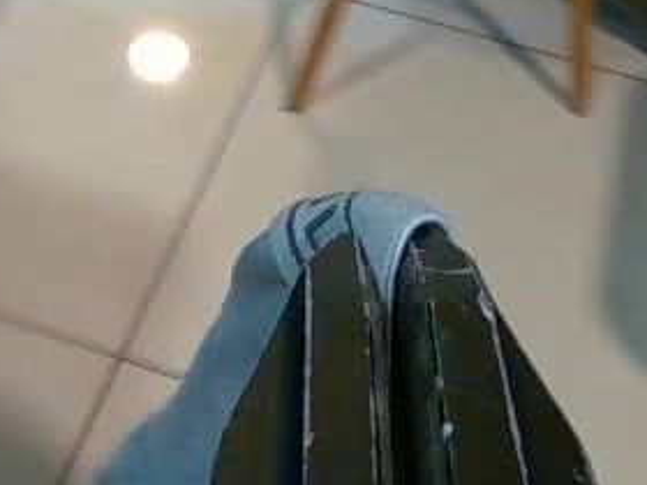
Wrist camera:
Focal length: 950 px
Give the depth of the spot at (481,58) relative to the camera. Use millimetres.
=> 1132
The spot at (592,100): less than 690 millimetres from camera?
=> Nope
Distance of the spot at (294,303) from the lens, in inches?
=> 3.4
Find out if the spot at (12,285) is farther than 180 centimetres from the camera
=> Nope
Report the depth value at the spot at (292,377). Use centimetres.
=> 8.0
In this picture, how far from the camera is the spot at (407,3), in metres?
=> 1.166
